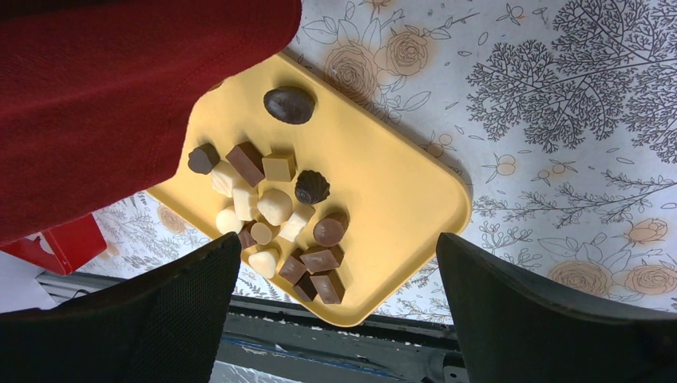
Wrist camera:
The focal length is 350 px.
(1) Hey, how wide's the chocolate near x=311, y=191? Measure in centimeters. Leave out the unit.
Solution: 2.7
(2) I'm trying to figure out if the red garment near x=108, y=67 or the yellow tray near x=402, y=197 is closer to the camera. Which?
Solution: red garment
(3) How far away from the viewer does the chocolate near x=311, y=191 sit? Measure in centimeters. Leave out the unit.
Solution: 28.0
